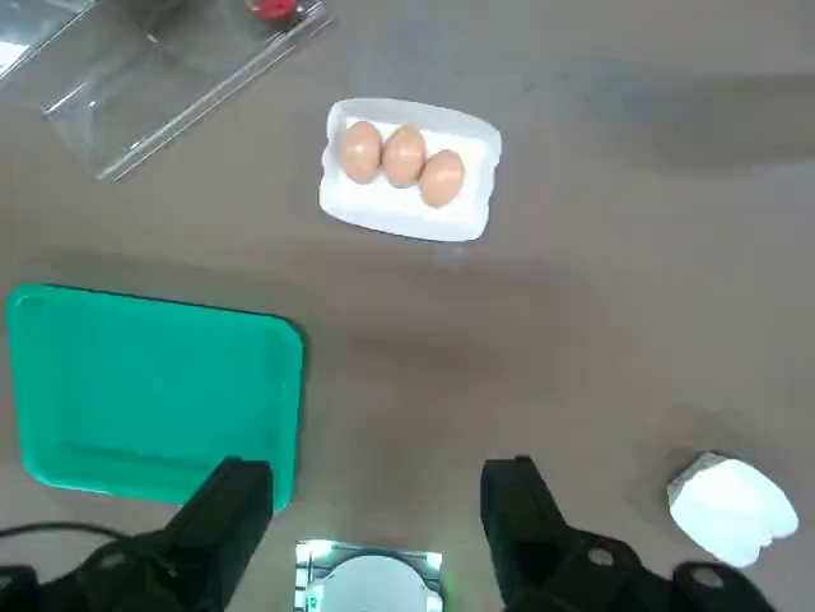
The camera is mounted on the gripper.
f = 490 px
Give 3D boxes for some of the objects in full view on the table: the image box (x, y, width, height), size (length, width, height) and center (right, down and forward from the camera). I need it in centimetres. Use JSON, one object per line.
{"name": "white foam tray", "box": [320, 98, 182, 144], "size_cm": [17.4, 12.8, 2.1], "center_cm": [0.1, -13.8, 50.5]}
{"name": "green plastic tray", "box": [6, 286, 297, 224], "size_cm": [33.7, 26.3, 1.9], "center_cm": [-29.8, 11.7, 59.3]}

